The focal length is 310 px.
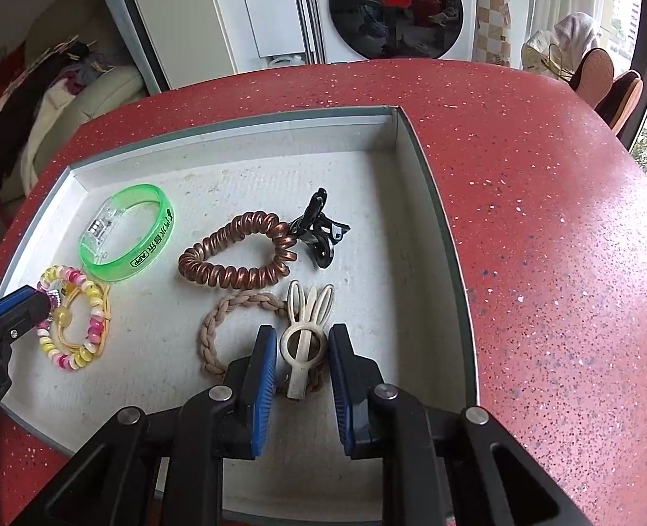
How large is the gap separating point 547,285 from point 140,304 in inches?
9.05

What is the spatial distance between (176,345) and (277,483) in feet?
0.268

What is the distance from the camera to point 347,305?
0.462ft

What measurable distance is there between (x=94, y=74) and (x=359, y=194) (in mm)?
1133

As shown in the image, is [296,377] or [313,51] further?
[313,51]

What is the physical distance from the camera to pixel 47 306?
133mm

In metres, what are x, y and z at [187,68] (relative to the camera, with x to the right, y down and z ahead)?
(-0.435, -0.644, 0.780)

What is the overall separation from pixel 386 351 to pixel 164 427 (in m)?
0.094

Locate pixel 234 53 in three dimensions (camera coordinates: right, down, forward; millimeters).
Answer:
(-271, -671, 775)

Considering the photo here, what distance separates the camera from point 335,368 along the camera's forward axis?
94 millimetres

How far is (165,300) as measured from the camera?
14.9cm

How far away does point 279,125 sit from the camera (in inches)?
7.36

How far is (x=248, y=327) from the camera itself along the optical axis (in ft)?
0.450

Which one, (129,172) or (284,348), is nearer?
(284,348)

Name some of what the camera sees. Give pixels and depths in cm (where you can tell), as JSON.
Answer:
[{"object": "green bangle", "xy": [129, 229]}, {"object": "rabbit clip", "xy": [305, 342], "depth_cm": 12.3}, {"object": "tray", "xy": [432, 197], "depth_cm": 13.0}]

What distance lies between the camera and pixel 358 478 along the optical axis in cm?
9.9

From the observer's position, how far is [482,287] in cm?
14.2
